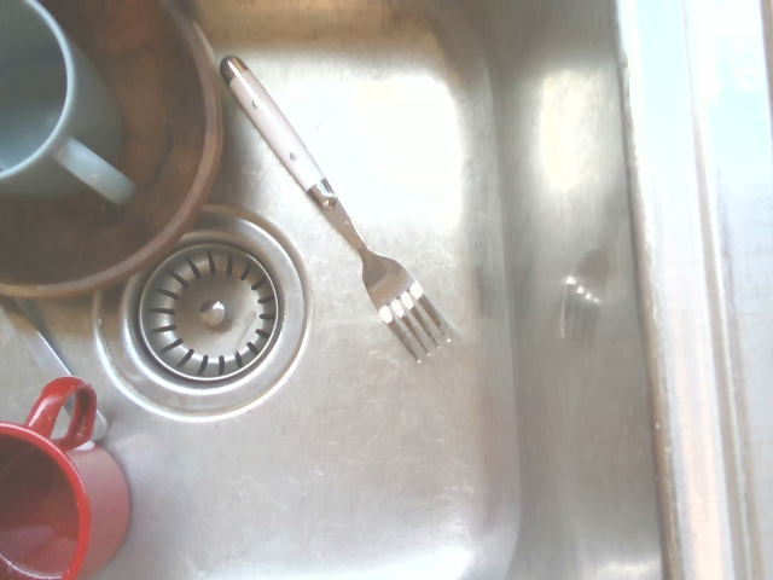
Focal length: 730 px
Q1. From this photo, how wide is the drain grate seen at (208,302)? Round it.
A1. 8 cm, roughly.

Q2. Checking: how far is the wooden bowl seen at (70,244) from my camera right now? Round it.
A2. Estimated at 40 cm.

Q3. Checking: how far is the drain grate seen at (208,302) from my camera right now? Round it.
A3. That's 42 cm.

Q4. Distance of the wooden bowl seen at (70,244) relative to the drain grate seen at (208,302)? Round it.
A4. Around 8 cm.

